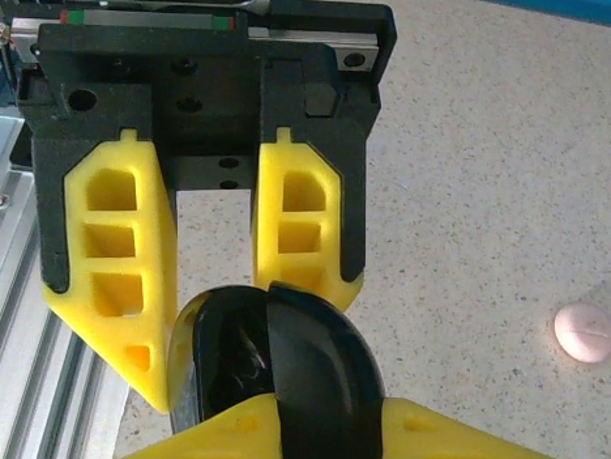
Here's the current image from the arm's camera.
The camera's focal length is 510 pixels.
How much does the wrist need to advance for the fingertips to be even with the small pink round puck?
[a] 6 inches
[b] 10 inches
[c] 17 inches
[b] 10 inches
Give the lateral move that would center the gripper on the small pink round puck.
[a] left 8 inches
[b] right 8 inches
[b] right 8 inches
